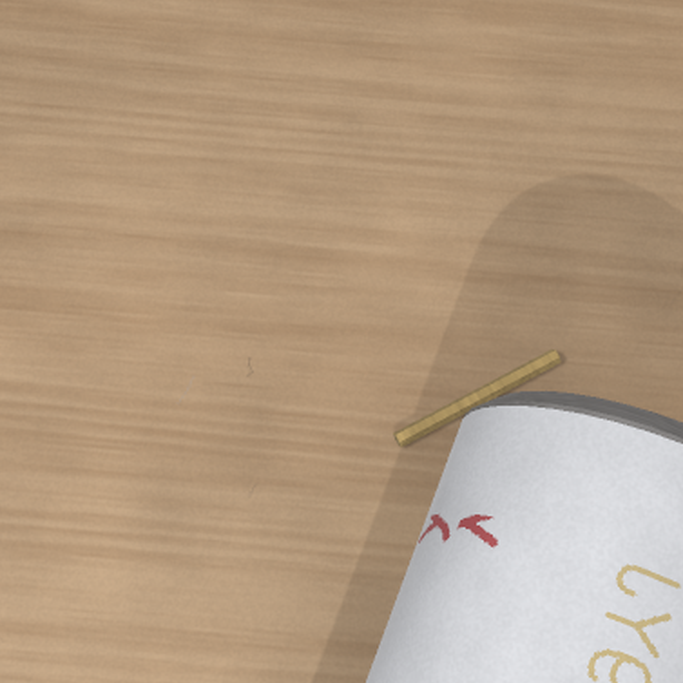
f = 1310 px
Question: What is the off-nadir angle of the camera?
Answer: 18 degrees

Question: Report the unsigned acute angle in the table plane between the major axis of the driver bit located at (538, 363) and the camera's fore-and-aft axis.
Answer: 56 degrees

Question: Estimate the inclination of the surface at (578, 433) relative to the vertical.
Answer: 65 degrees

